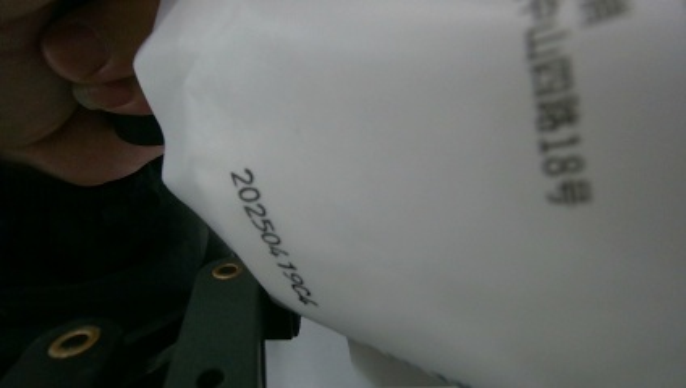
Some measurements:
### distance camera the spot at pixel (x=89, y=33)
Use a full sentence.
From the viewpoint of this photo, the spot at pixel (x=89, y=33) is 3.8 in away.

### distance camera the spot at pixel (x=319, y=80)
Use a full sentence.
From the viewpoint of this photo, the spot at pixel (x=319, y=80) is 2.1 in away.

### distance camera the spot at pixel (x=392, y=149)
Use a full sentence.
From the viewpoint of this photo, the spot at pixel (x=392, y=149) is 2.0 in away.

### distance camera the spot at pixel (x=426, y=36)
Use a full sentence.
From the viewpoint of this photo, the spot at pixel (x=426, y=36) is 1.8 in away.

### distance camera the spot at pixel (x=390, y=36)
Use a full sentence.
From the viewpoint of this photo, the spot at pixel (x=390, y=36) is 1.8 in away.

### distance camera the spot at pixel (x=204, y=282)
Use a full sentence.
From the viewpoint of this photo, the spot at pixel (x=204, y=282) is 3.4 in away.

